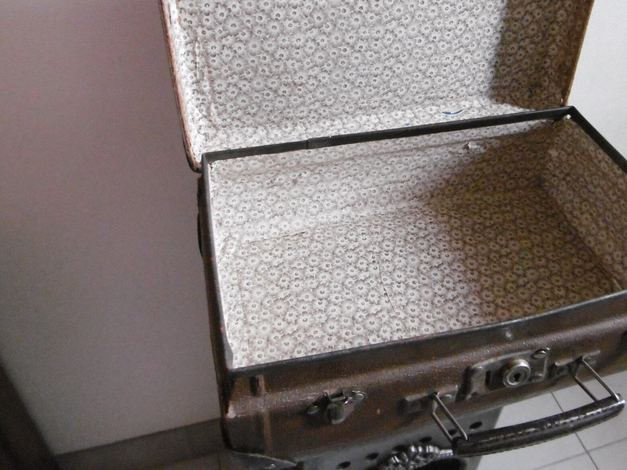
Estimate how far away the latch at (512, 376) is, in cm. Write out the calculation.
Edge pixels: (465, 382), (548, 361)
True size ≈ 6.5 cm
Size in pixels = √((548 - 465)² + (382 - 361)²) = 86 px
Focal length ≈ 570 px
Distance = focal length × true size / size in pixels = 570 × 6.5 / 86 = 43.1 cm
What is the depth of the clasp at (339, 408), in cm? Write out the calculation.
Edge pixels: (307, 413), (365, 393)
True size ≈ 4.2 cm
Size in pixels = √((365 - 307)² + (413 - 393)²) = 61 px
Distance = focal length × true size / size in pixels = 570 × 4.2 / 61 = 39.2 cm
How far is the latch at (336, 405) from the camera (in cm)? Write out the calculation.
Edge pixels: (306, 412), (366, 396)
True size ≈ 4.2 cm
Size in pixels = √((366 - 306)² + (412 - 396)²) = 62 px
Distance = focal length × true size / size in pixels = 570 × 4.2 / 62 = 38.6 cm
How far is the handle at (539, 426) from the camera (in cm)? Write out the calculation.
Edge pixels: (454, 452), (624, 406)
True size ≈ 12.8 cm
Size in pixels = √((624 - 454)² + (452 - 406)²) = 176 px
Distance = focal length × true size / size in pixels = 570 × 12.8 / 176 = 41.5 cm
